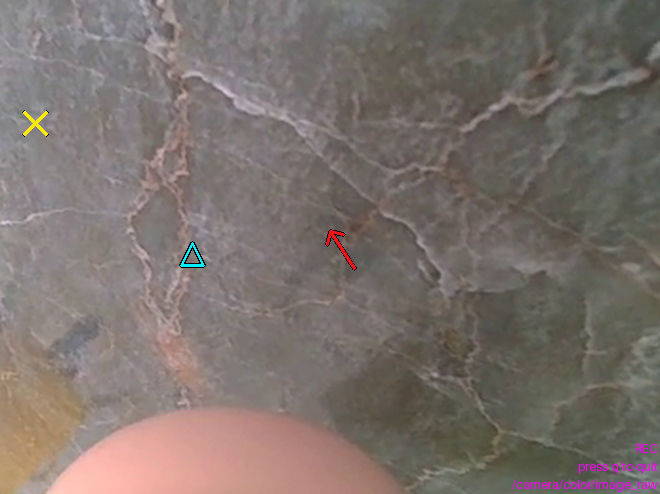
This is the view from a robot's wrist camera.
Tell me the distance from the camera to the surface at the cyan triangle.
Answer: 10.8 centimetres
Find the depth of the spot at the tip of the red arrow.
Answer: 9.0 centimetres
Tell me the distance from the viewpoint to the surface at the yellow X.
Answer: 10.7 centimetres
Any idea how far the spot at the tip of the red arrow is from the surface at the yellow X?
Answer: 4.9 centimetres
